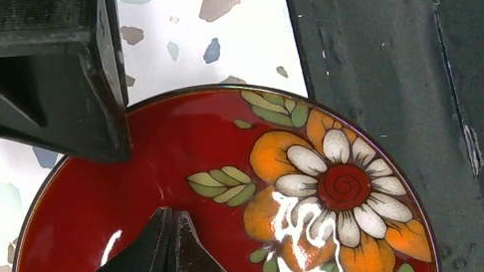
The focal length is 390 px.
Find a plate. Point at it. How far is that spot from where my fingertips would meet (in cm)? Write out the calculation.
Where the fingertips would meet: at (173, 219), depth ≈ 14.8 cm
Plate: at (302, 207), depth ≈ 14.8 cm
Ahead = object depth - fingertip depth = 14.8 - 14.8 = 0.0 cm
Right of the fingertips ≈ 4.9 cm
Down from the fingertips ≈ -0.5 cm
Straight-line distance = √(ahead² + right² + down²) = √(0.0² + 4.9² + (-0.5)²) = 4.9 cm
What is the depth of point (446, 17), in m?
0.17
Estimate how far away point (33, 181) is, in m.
0.18
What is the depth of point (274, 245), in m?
0.15
